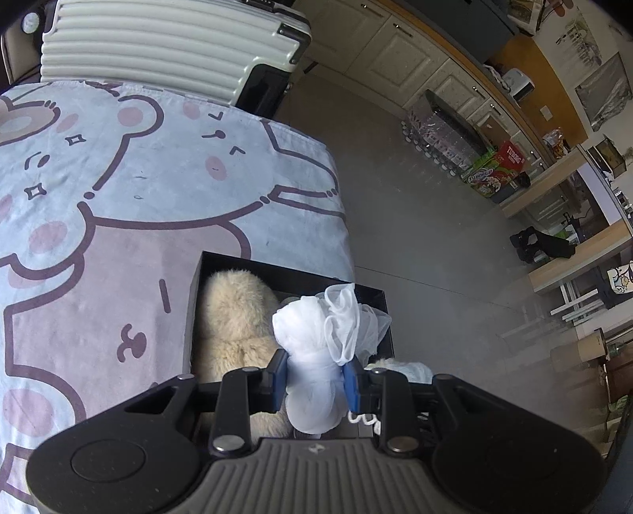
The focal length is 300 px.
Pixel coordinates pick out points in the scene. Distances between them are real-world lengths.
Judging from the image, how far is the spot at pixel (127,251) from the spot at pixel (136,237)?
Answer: 2.0 cm
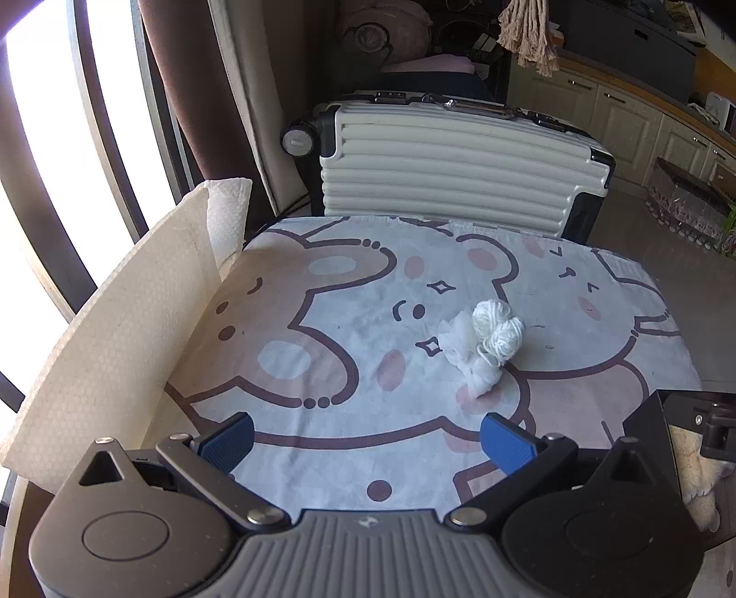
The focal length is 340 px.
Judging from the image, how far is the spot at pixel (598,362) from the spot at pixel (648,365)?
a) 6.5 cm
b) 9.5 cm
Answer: b
